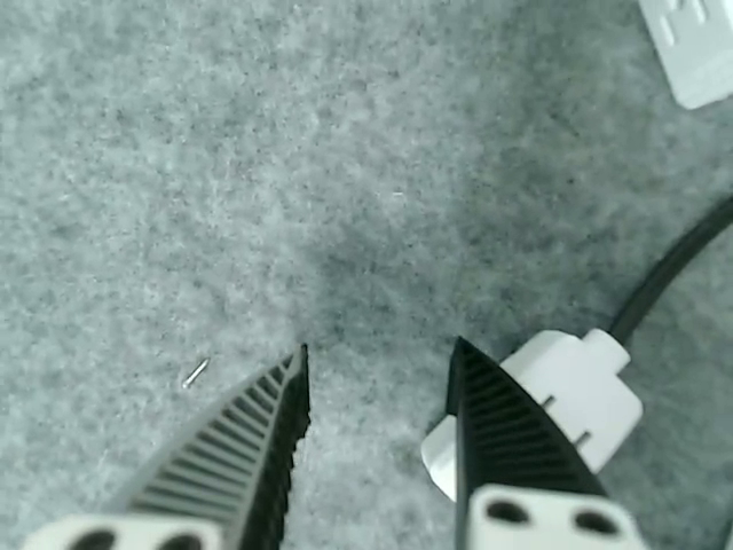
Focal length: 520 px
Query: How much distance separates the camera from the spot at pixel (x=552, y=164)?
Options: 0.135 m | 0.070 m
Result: 0.135 m
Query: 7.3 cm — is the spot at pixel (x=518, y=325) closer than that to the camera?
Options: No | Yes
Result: No
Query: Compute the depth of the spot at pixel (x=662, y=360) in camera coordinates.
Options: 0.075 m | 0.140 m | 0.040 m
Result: 0.140 m
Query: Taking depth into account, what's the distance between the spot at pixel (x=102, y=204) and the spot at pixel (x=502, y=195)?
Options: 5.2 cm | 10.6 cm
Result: 10.6 cm
